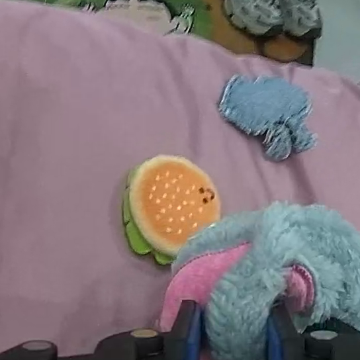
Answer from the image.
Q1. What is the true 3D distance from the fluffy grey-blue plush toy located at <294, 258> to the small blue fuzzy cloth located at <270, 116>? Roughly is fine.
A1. 19 cm

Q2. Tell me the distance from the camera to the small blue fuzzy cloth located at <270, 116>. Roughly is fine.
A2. 31 cm

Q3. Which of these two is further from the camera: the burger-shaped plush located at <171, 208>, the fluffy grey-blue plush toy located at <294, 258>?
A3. The burger-shaped plush

